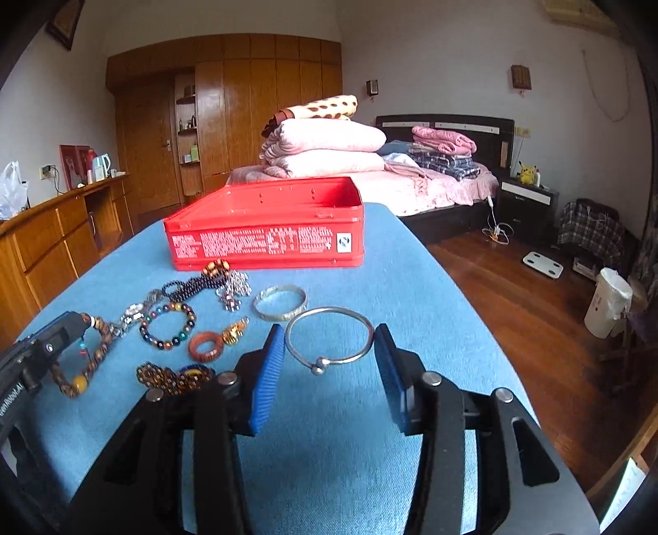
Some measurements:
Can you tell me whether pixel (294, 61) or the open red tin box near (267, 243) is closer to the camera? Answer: The open red tin box near (267, 243)
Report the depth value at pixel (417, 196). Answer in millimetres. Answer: Approximately 1331 mm
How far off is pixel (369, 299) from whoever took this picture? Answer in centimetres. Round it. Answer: Approximately 23 cm
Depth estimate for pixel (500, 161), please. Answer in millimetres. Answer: Approximately 1799 mm
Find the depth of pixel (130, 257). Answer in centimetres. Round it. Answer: Approximately 34 cm
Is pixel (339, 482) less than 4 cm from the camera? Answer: Nope
